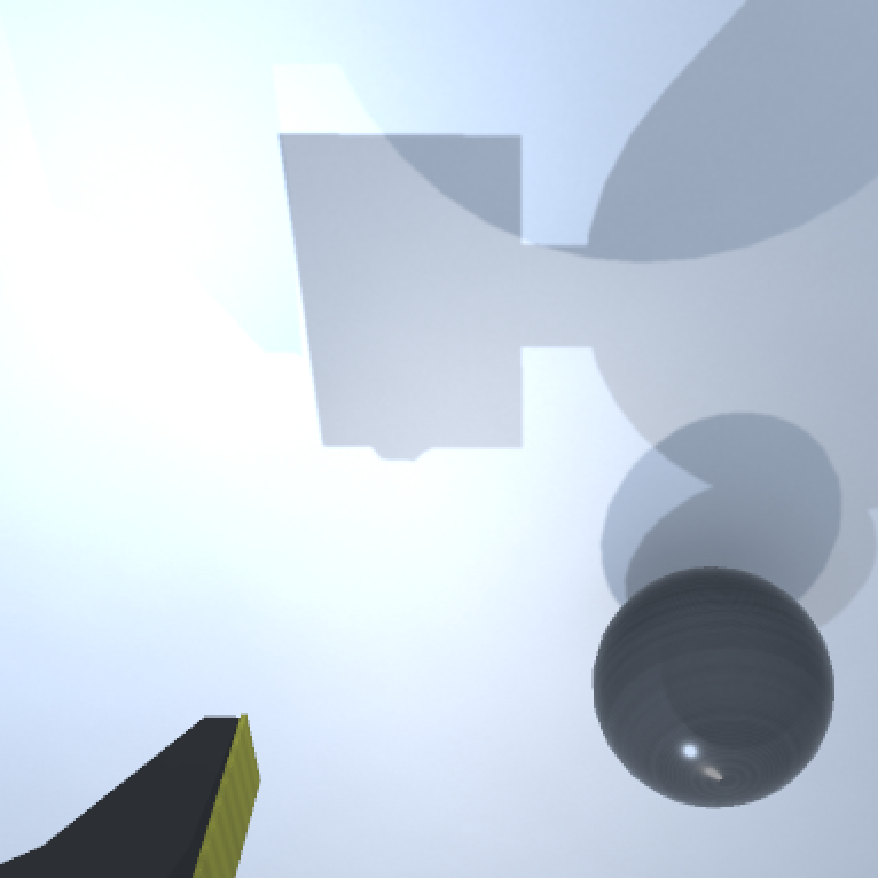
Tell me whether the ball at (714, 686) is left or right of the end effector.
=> Horizontally, the ball at (714, 686) is offset from the gripper to the right.
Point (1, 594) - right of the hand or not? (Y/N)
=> N.
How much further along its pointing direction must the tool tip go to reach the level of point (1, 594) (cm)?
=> For the fingertips to be even with point (1, 594), the arm must advance 4.4 centimeters.
